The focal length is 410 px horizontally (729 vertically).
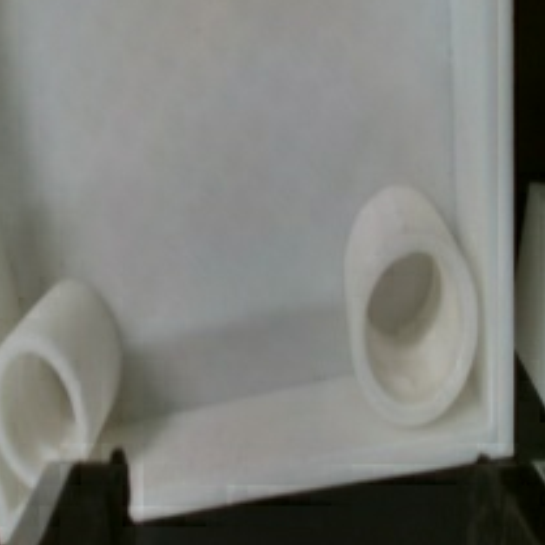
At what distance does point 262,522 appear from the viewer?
0.16 meters

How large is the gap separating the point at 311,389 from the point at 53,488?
8.4 cm

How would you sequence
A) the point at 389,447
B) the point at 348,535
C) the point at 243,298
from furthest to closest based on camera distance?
the point at 348,535 → the point at 243,298 → the point at 389,447

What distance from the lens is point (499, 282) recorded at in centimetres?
10.9

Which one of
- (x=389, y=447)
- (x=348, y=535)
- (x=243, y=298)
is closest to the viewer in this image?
(x=389, y=447)

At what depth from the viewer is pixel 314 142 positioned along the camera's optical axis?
0.13 meters

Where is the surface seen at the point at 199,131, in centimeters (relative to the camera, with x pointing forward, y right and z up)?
(13.0, -2.3, 2.5)

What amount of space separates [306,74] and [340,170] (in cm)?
2.0

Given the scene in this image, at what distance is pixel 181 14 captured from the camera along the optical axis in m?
0.12

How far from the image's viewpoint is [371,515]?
0.521 ft

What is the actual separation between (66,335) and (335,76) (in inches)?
3.66

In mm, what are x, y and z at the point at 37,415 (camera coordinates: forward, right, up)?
(140, -79, -27)

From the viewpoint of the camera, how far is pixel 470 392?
0.12 meters

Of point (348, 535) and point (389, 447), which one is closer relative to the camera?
point (389, 447)

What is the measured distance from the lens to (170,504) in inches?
4.99

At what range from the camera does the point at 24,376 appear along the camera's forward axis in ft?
0.45

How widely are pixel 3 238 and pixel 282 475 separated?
106 millimetres

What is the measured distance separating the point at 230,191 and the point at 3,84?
0.07m

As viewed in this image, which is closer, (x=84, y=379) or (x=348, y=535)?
(x=84, y=379)

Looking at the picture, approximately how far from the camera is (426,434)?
4.53 inches

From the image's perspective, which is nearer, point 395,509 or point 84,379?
point 84,379

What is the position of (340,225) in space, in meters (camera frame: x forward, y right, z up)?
(0.132, 0.022, 0.008)
